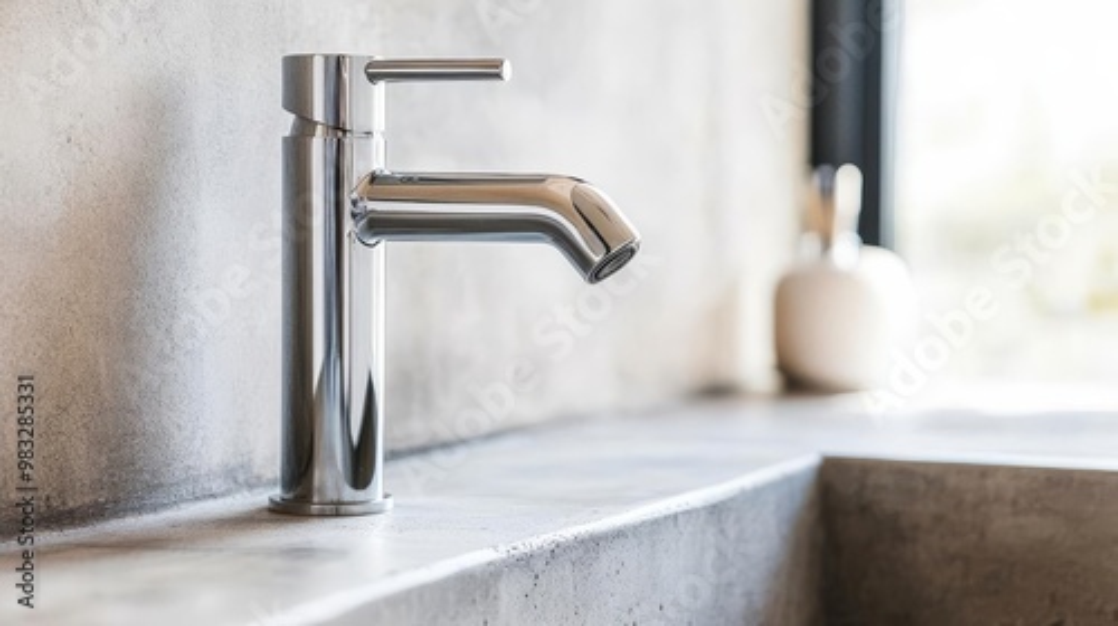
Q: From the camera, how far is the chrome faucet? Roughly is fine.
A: I'd estimate 105 cm.
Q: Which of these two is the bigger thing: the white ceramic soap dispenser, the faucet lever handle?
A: my pick is the white ceramic soap dispenser
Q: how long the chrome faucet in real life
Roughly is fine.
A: About 20 cm.
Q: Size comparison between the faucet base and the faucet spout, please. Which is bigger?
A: The faucet spout, I'd say.
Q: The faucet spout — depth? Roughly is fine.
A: 102 cm.
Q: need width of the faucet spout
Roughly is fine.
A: I'd estimate 3 cm.
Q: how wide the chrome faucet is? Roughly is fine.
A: 13 cm or so.
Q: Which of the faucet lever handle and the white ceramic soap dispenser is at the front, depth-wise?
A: The faucet lever handle, by the look of it.
